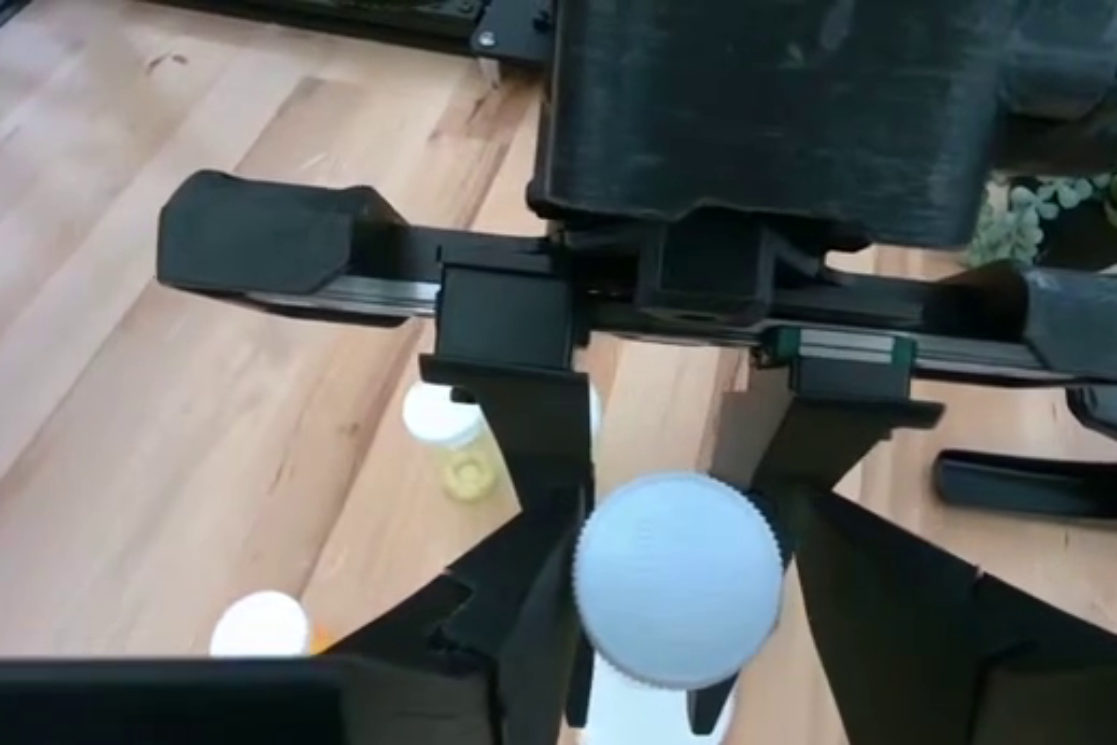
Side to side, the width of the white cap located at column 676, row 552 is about 25 mm.
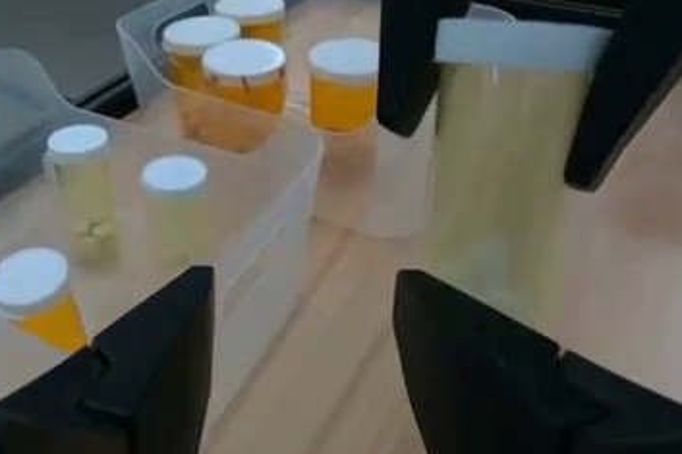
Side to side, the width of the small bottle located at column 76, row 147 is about 22 mm.
